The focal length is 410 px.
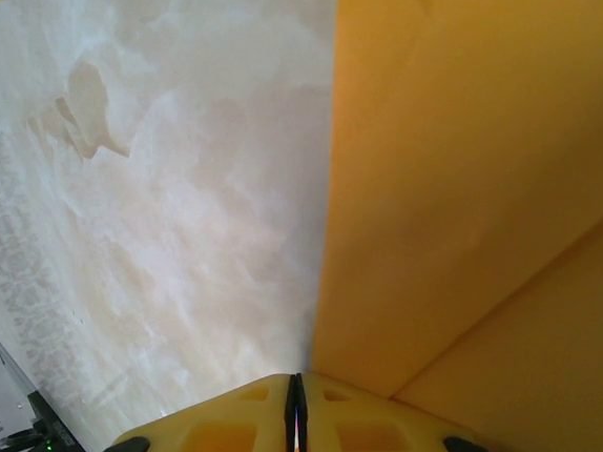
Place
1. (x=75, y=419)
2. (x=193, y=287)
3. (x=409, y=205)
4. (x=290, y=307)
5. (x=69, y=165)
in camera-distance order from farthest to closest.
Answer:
1. (x=75, y=419)
2. (x=69, y=165)
3. (x=193, y=287)
4. (x=290, y=307)
5. (x=409, y=205)

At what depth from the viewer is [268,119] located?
75 mm

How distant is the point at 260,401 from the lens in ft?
0.247

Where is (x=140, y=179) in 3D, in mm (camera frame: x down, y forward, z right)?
(-13, 115, -45)

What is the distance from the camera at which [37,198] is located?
0.191 meters

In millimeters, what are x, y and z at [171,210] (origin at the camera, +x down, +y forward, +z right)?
(-4, 109, -34)

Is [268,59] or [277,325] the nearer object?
[268,59]

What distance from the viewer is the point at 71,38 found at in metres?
0.116

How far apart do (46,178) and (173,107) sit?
11.1 cm

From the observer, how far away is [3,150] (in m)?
0.205

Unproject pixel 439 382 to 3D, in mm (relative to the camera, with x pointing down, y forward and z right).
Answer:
(26, 67, 23)

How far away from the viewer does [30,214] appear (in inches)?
8.28

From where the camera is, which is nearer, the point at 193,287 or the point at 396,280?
the point at 396,280

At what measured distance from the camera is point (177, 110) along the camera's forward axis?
0.093m

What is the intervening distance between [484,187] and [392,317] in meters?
0.027

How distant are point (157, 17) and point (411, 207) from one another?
6.7cm

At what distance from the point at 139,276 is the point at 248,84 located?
9.0 cm

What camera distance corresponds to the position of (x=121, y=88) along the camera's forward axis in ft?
0.348

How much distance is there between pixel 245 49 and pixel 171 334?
9.9 cm

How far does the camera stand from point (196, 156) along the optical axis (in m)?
0.093

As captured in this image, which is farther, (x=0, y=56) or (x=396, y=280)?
(x=0, y=56)

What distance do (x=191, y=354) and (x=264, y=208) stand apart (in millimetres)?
71

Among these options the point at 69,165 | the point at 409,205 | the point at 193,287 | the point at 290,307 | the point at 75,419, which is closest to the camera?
the point at 409,205
